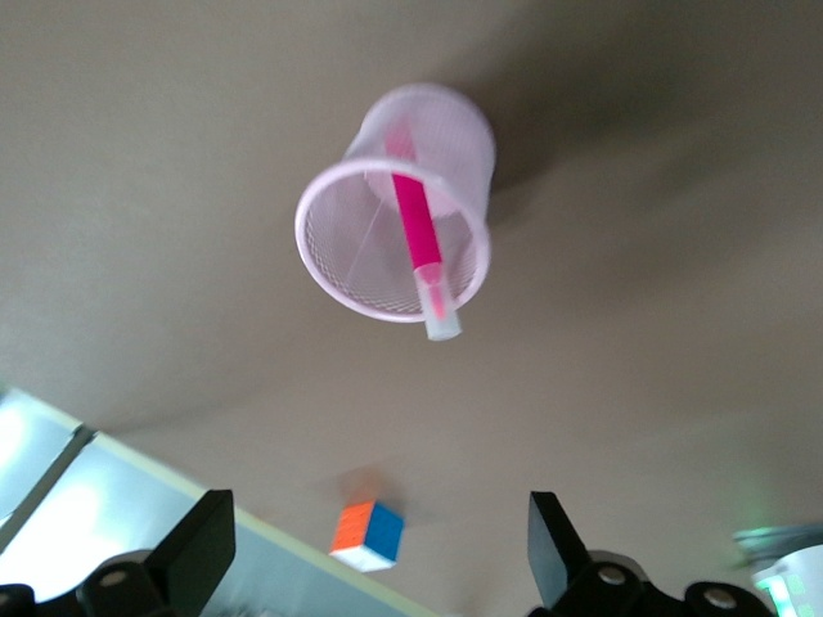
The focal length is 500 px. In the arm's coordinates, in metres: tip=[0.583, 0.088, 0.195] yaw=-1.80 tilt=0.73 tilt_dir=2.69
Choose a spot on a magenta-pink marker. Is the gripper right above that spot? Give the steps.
Magenta-pink marker: pixel (418, 244)
Spot straight below the gripper: (436, 283)
Error right in the image ≈ -0.011 m
Error up in the image ≈ 0.011 m
Image right, in the arm's axes = (cos(yaw), sin(yaw)) = (cos(-1.80), sin(-1.80)) = (-0.227, -0.974)
Image up, in the arm's axes = (-sin(yaw), cos(yaw)) = (0.974, -0.227)
Move = error right · image right + error up · image up = -0.011 · (-0.227, -0.974) + 0.011 · (0.974, -0.227) = (0.013, 0.008) m
Goal = tip + move = (0.583, 0.088) + (0.013, 0.008) = (0.596, 0.096) m
Distance to move = √(0.013² + 0.008²) = 0.015 m
Lined up (within 0.02 m)? 0.015 < 0.02, so yes
